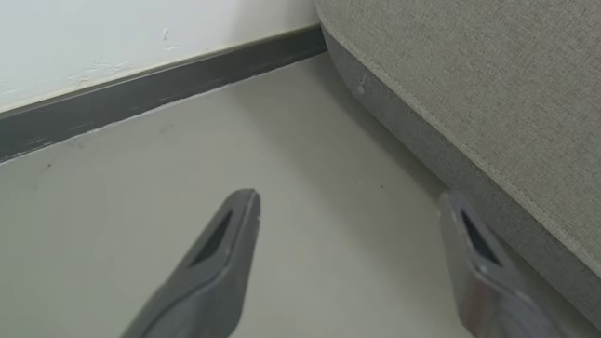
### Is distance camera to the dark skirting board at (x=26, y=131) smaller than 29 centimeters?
no

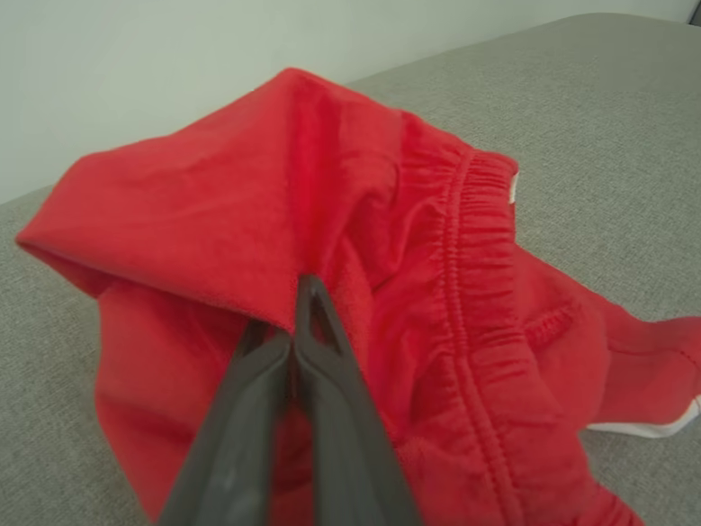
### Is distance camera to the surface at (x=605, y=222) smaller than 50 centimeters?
yes

